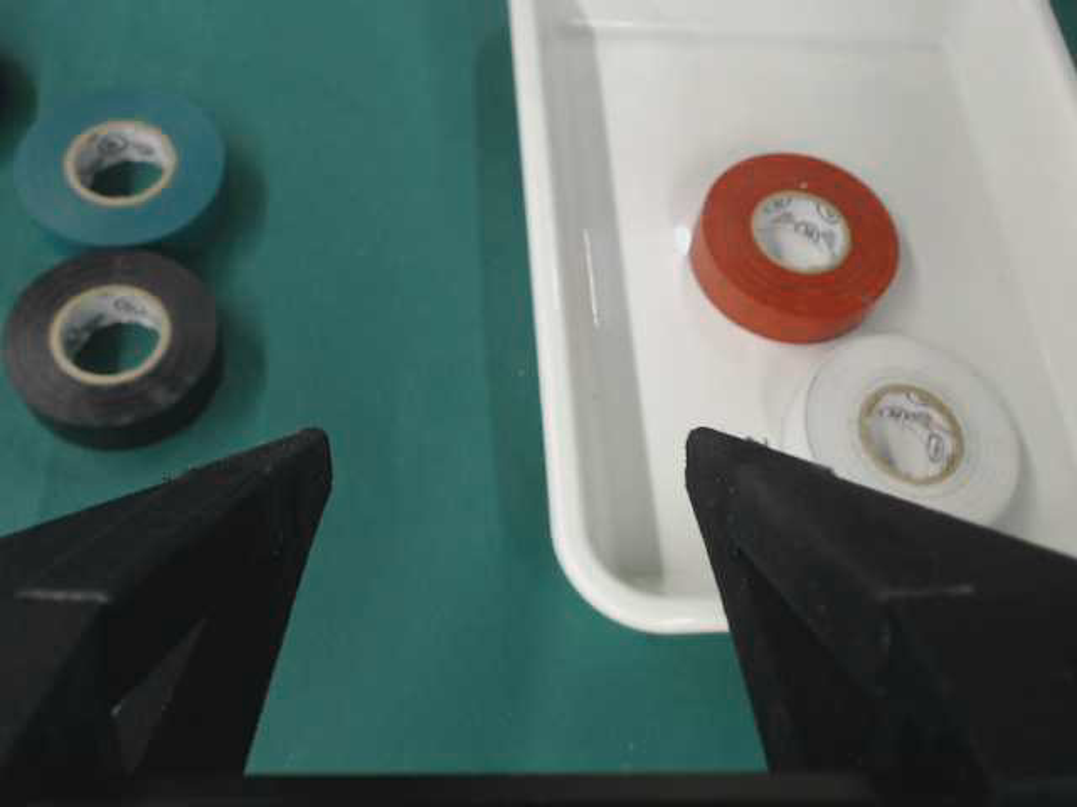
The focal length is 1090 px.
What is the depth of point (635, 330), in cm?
38.6
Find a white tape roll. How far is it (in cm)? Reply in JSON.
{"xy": [902, 419], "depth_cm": 36.8}
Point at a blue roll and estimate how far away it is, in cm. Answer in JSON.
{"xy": [95, 133], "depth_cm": 37.8}
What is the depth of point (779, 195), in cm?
39.7
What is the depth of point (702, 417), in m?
0.37
